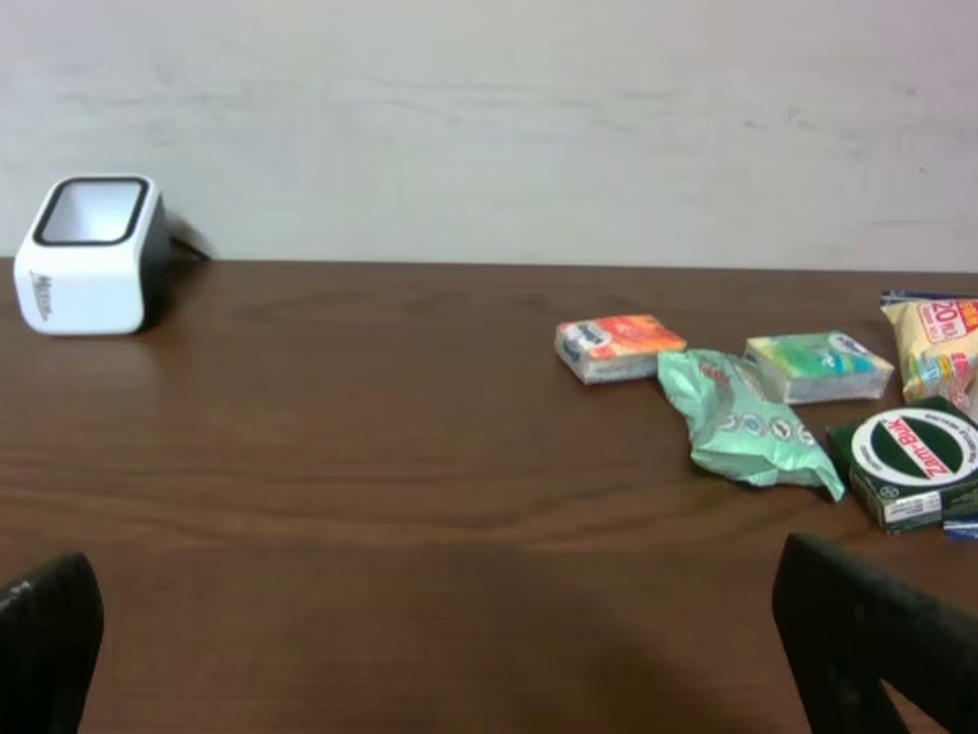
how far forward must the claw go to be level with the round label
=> approx. 8.5 in
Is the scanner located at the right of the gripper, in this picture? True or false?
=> false
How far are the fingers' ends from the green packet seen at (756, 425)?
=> approx. 12.4 in
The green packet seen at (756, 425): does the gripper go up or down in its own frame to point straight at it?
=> down
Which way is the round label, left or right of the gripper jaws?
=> right
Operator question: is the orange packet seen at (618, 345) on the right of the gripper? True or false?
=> true
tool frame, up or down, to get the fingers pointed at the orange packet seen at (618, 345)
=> down
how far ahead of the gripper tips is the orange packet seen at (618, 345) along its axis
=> approx. 13.3 in
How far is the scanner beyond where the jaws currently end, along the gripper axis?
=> approx. 14.5 in
